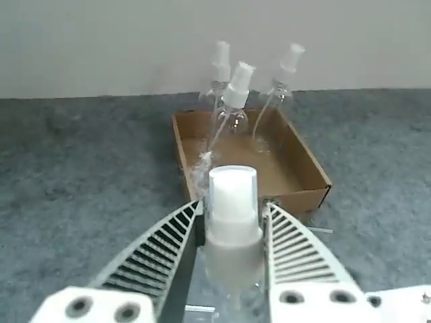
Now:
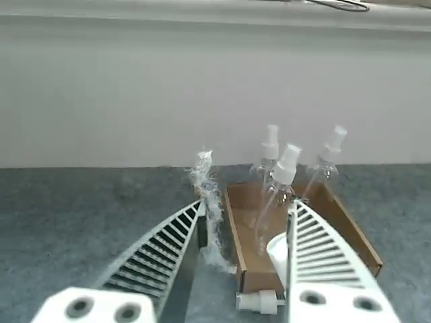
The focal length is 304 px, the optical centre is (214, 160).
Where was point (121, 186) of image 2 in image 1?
[54, 118]
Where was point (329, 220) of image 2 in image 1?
[282, 146]
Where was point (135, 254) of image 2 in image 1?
on the gripper
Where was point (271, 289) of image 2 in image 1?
hidden
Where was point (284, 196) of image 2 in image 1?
[236, 122]
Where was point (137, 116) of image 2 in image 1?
[64, 34]
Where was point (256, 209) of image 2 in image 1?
[208, 139]
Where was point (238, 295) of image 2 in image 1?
hidden
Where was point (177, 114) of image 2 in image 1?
[113, 31]
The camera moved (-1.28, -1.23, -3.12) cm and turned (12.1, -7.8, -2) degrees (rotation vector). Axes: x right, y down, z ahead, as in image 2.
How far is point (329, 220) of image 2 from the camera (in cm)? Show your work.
Match in image 1: (282, 146)
Lens distortion: small
Corrected for the turn = (282, 146) rotated by (-12.1, 7.8, 2) degrees = (328, 215)
Parallax in y = 215 - 220 = -5 px, too small to triangulate
Estimated depth ~ 42.7 cm
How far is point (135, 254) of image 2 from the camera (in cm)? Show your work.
Match in image 1: it moves with the camera, so can't triangulate
Estimated depth ~ 9.8 cm
